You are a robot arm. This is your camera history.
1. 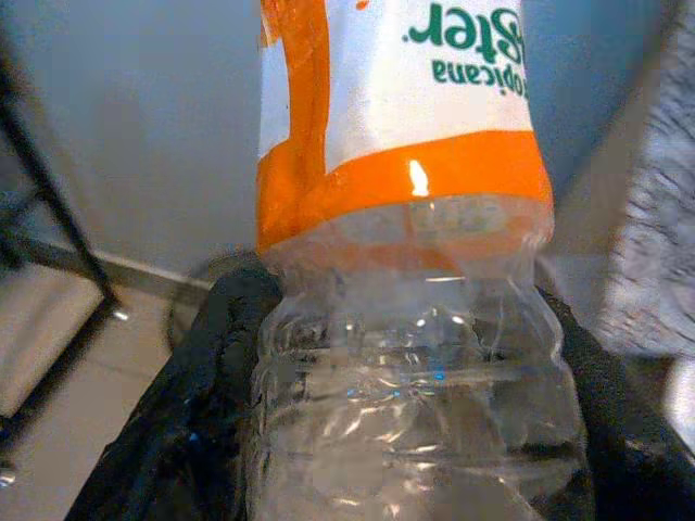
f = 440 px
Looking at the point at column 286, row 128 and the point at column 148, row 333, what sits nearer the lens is the point at column 286, row 128.
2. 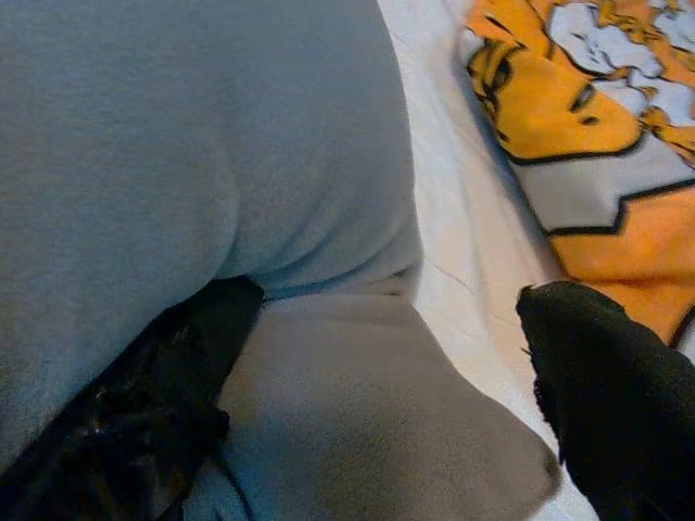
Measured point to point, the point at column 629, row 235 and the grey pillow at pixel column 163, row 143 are 213 mm apart.
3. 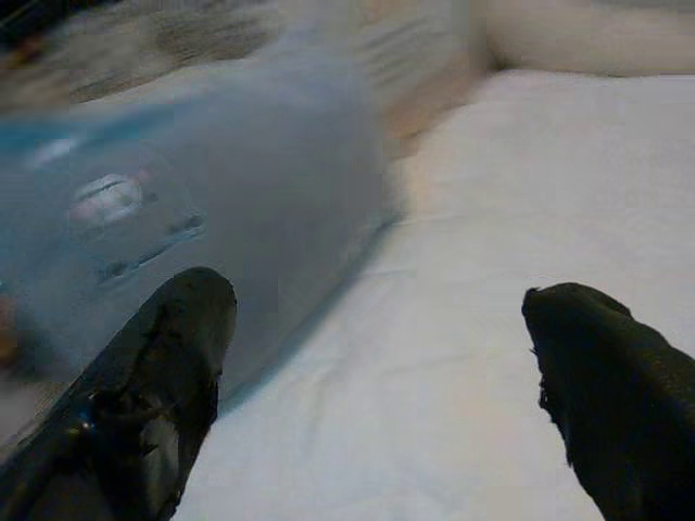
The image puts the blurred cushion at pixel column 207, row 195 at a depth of 284 mm.
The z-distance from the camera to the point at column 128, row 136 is 267 mm.
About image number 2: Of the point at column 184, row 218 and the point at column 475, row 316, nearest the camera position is the point at column 184, row 218.
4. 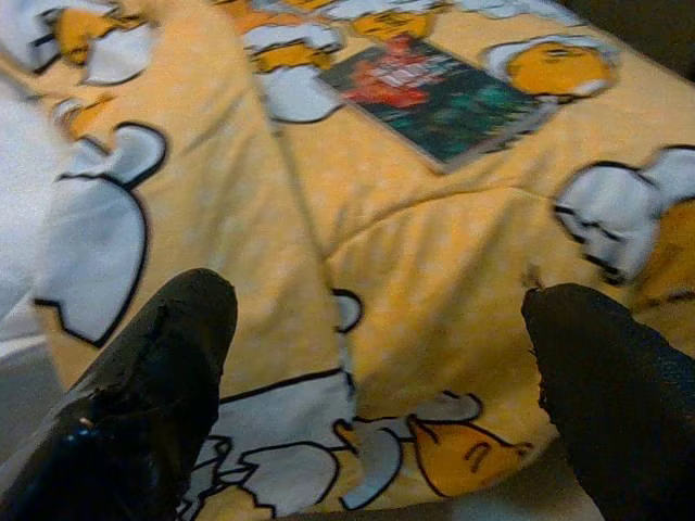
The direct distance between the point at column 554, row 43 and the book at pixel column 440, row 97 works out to 203 mm.
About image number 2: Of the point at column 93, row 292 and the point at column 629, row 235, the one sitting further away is the point at column 629, row 235.
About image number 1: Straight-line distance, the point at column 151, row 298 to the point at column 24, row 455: 352 mm.
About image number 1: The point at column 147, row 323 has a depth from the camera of 925 mm.
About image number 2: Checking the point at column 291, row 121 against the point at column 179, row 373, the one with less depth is the point at column 179, row 373.
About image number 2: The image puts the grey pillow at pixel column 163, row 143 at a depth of 65 mm.
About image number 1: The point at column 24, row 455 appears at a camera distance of 801 mm.
